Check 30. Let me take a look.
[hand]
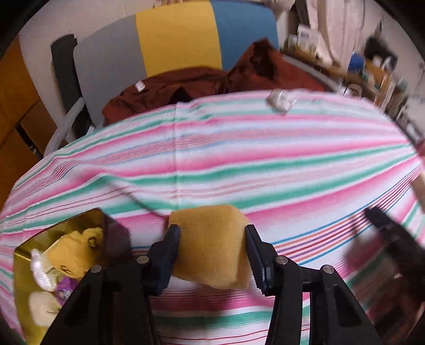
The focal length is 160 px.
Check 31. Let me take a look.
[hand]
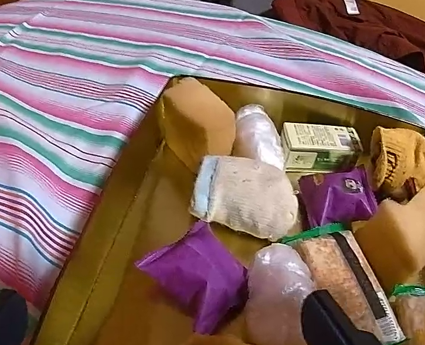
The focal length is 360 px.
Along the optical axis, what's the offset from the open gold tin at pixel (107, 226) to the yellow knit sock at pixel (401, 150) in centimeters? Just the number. 4
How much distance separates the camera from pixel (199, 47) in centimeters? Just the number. 46
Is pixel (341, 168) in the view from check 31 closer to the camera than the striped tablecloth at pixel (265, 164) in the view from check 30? nope
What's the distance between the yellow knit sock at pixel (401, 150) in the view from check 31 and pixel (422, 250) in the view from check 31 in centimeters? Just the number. 9
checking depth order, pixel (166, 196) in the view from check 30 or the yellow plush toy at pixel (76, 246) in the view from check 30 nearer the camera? yellow plush toy at pixel (76, 246) in the view from check 30
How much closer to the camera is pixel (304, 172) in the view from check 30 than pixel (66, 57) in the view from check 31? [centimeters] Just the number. 23
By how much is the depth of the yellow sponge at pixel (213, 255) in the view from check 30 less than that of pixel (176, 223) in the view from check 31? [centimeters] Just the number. 17
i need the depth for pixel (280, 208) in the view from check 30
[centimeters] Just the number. 17
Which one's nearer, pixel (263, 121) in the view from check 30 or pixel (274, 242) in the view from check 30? pixel (274, 242) in the view from check 30
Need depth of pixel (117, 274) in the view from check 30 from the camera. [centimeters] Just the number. 6
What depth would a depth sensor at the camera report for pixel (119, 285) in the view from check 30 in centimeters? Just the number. 6
